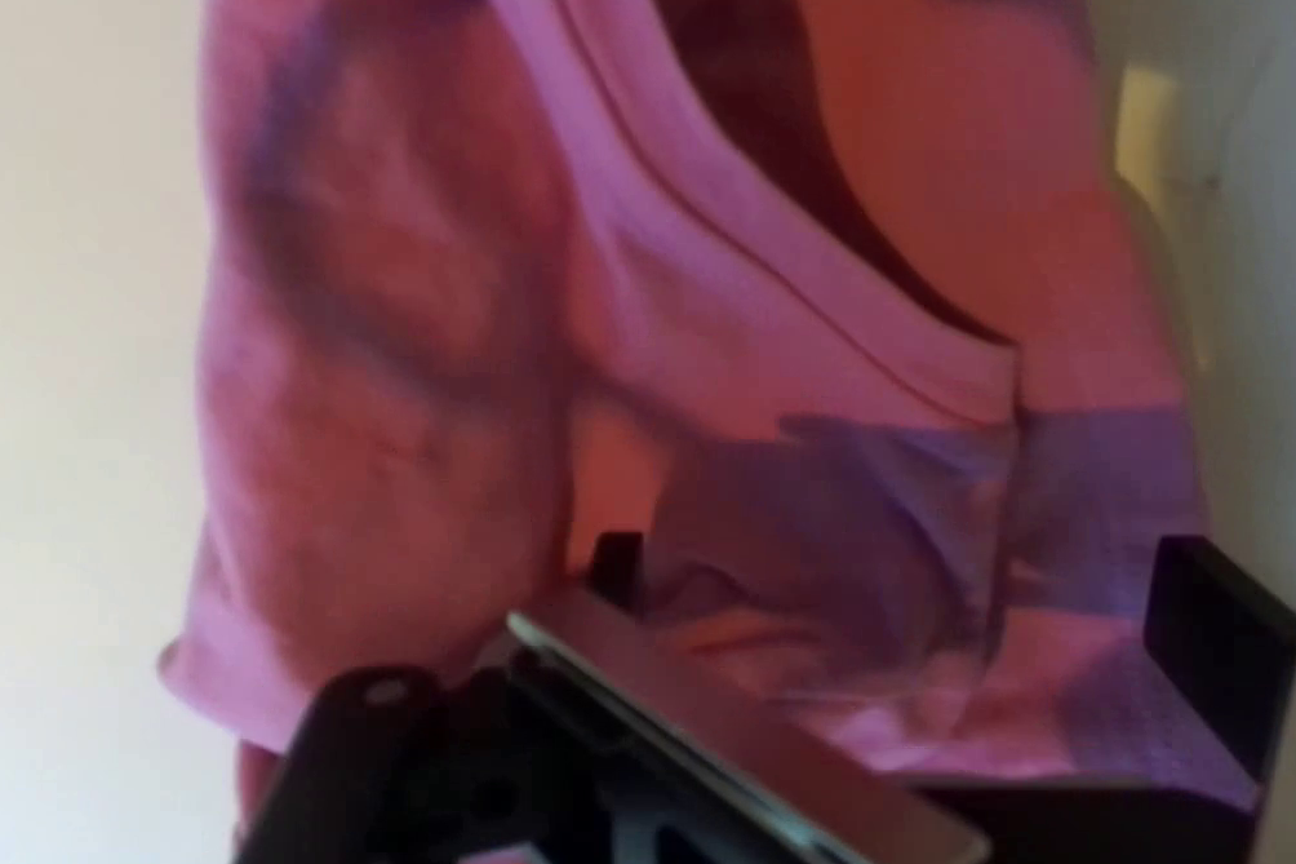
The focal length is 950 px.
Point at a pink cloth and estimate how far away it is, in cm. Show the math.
Position in the image: (731, 350)
Opposite edges: (199, 395), (1178, 374)
Apparent size = √((1178 − 199)² + (395 − 374)²) = 979 px
Real size ≈ 15.5 cm
Distance from the camera = focal length × real size ÷ apparent size = 950 × 15.5 ÷ 979 = 15.0 cm
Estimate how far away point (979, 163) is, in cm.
14.8
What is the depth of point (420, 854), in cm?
8.3
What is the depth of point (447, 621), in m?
0.161
